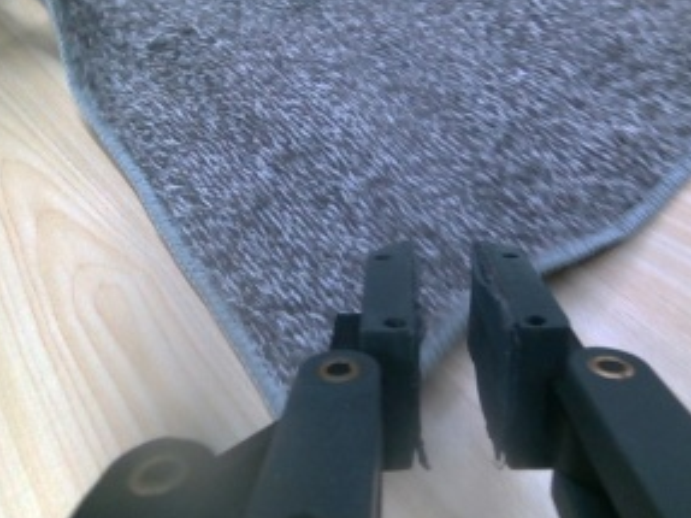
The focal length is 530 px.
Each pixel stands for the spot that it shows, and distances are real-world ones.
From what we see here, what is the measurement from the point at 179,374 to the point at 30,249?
0.088m

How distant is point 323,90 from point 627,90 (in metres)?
0.116

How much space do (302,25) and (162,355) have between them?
0.158 meters

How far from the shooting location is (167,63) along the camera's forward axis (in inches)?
9.55

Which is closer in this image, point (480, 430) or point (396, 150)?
point (480, 430)

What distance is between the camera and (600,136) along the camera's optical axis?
172 mm

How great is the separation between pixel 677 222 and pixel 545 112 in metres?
0.061

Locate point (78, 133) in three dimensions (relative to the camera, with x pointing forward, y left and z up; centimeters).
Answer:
(23.7, 11.5, 5.4)

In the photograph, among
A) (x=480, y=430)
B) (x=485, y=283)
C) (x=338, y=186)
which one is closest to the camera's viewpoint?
(x=485, y=283)

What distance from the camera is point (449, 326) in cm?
13.8

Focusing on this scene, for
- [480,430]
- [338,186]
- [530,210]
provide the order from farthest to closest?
[338,186] > [530,210] > [480,430]

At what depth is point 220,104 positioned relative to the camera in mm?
219

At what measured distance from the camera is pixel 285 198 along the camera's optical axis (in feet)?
0.604

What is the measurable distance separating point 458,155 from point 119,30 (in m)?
0.189

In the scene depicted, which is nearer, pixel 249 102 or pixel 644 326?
pixel 644 326

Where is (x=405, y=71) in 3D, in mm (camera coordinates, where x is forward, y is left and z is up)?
(211, -25, 76)

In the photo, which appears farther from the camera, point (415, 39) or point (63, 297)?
point (415, 39)

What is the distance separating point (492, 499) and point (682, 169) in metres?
0.118

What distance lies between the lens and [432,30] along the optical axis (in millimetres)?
221

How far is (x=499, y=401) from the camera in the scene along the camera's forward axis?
81 mm

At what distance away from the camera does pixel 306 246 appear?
0.171m

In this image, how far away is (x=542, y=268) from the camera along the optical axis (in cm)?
14.8

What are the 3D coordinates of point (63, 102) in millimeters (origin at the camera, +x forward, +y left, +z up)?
(252, 129, 72)
